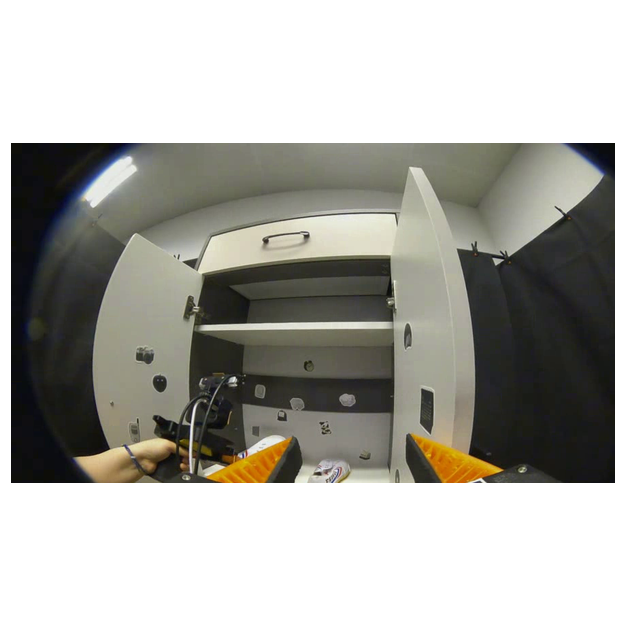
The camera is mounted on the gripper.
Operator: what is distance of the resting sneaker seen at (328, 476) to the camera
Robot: 0.384 meters.
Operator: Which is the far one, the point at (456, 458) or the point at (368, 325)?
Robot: The point at (368, 325).
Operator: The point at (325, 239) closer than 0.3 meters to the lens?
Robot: No.
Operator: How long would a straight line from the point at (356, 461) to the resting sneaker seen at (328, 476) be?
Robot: 0.149 meters.
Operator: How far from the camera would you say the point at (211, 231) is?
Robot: 1.698 meters.
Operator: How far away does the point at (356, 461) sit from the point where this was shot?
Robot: 0.486 meters.
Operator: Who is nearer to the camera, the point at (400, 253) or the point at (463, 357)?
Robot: The point at (463, 357).
